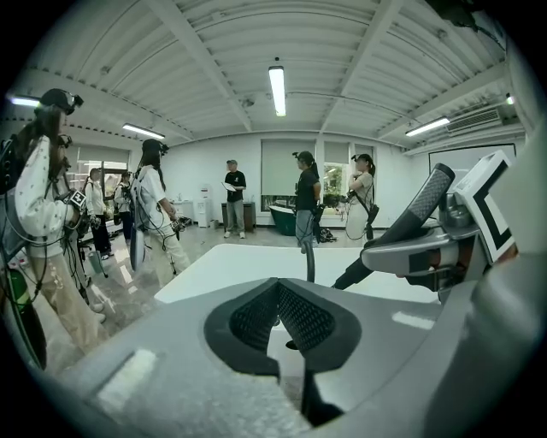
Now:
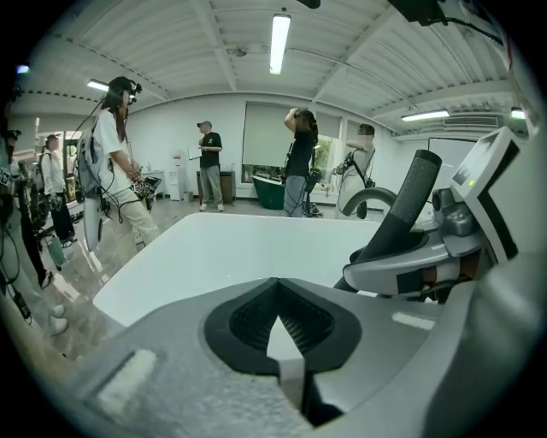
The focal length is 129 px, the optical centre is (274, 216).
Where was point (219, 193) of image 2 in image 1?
[241, 222]
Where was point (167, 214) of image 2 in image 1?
[196, 239]
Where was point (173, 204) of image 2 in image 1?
[200, 231]
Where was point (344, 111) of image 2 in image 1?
[351, 137]
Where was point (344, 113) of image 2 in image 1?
[350, 138]
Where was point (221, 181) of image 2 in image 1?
[244, 212]
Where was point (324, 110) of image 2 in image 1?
[331, 139]
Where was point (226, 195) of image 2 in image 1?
[247, 224]
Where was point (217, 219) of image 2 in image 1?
[239, 249]
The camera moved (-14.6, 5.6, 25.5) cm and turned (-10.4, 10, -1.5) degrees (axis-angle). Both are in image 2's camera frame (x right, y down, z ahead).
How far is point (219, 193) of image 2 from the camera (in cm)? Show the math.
Match in image 1: (241, 222)
Lens distortion: small
Corrected for the turn = (241, 222) rotated by (10.4, -10, 1.5) degrees = (215, 197)
Parallax in x = 215 − 219 = -4 px, too small to triangulate
Depth ≈ 229.7 cm
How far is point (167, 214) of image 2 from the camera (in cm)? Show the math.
Match in image 1: (196, 239)
Lens distortion: too large to triangulate
Depth ≈ 197.0 cm
